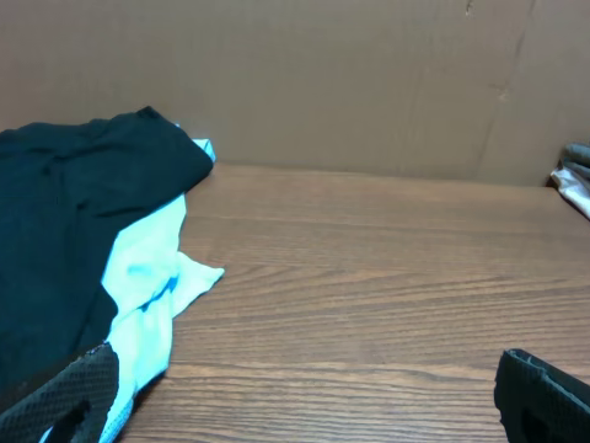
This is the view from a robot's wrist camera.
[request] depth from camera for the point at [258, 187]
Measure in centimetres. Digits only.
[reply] 55.0
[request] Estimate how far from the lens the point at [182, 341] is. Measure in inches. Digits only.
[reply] 12.2
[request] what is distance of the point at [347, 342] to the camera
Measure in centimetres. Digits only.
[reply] 32.2
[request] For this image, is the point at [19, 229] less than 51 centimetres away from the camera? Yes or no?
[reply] yes
